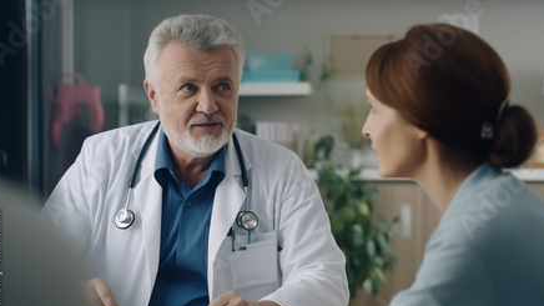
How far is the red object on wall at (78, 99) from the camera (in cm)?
273.8
